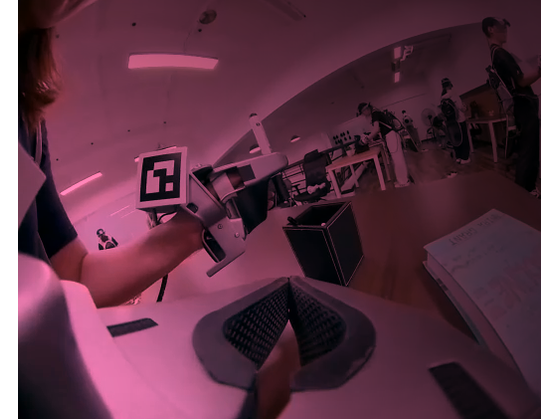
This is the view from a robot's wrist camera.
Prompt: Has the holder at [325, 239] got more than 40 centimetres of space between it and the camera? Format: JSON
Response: {"result": false}

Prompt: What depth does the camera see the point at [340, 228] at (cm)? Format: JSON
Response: {"result_cm": 20.4}

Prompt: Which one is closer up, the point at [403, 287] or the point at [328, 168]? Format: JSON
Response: {"result": "point at [403, 287]"}

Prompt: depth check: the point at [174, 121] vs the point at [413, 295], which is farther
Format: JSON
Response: {"result": "point at [174, 121]"}

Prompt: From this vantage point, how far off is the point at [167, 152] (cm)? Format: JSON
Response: {"result_cm": 13.6}

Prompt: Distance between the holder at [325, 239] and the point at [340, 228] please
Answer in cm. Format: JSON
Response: {"result_cm": 3.2}

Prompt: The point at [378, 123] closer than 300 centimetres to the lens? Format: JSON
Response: {"result": true}

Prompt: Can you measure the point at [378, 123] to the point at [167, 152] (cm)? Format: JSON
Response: {"result_cm": 262.5}

